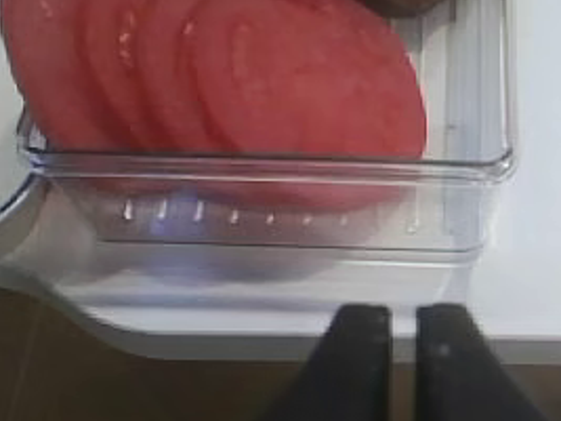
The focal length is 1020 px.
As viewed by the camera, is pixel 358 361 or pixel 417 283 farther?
pixel 417 283

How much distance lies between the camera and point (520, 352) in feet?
0.966

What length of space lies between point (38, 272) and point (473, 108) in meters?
0.144

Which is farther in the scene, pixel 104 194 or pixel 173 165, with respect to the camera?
pixel 104 194

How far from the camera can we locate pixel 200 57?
0.289m

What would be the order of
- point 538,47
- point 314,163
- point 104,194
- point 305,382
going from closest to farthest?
1. point 305,382
2. point 314,163
3. point 104,194
4. point 538,47

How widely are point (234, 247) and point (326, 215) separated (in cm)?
3.3

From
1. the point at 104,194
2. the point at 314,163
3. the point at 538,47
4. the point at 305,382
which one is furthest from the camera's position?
the point at 538,47

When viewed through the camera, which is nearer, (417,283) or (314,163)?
(314,163)

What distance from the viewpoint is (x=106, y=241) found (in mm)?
318

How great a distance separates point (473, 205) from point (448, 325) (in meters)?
0.201

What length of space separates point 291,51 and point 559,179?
9.3 centimetres

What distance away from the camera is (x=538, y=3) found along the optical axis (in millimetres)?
356

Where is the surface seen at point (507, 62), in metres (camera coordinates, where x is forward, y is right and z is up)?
(0.301, 0.068, 0.045)

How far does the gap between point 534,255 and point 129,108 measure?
0.409 ft

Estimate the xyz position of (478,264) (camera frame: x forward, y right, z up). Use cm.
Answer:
(30.1, 5.9, -1.6)

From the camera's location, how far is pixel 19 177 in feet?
1.084

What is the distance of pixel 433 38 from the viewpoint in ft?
1.143

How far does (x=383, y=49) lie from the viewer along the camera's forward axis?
328mm

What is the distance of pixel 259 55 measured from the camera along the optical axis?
0.298 metres

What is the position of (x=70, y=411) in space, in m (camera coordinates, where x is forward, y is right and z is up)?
(1.239, -0.239, -0.231)

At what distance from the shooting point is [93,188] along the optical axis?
29.2 centimetres

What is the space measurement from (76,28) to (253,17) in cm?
5.0
